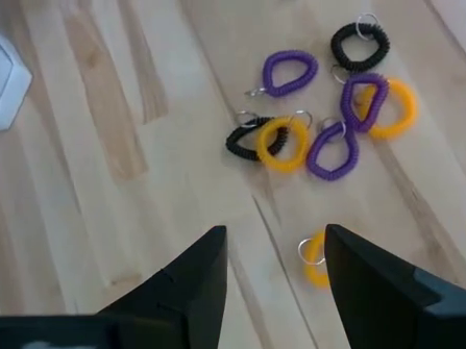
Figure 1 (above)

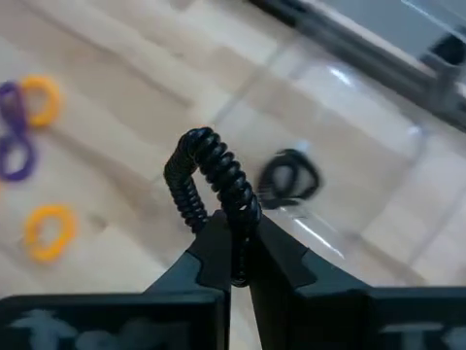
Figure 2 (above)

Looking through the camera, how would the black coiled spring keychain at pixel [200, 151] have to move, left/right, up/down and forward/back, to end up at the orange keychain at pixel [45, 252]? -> 163 mm to the left, 86 mm down, 220 mm forward
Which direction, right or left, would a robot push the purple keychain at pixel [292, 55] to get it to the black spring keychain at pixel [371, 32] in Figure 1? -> Right
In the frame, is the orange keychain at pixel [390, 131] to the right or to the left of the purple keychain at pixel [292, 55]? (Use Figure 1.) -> Right
